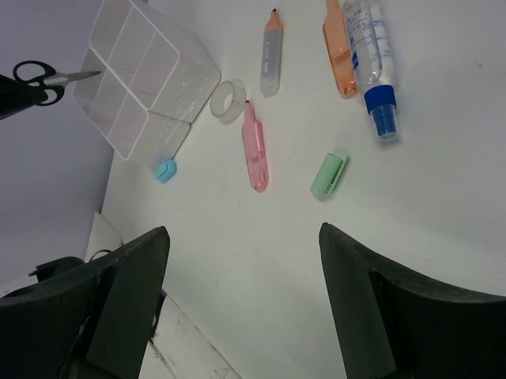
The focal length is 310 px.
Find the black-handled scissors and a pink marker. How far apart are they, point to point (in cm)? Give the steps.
Black-handled scissors: pixel (57, 86), depth ≈ 42.6 cm
Pink marker: pixel (251, 128), depth ≈ 36.5 cm
Difference across the image ≈ 27.8 cm
Depth difference = 42.6 - 36.5 = 6.1 cm
Distance = √(difference across the image² + depth difference²) = √(27.8² + 6.1²) = 28.5 cm
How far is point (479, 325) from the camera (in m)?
0.05
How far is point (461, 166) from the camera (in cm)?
21.6
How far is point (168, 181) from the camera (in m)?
0.52
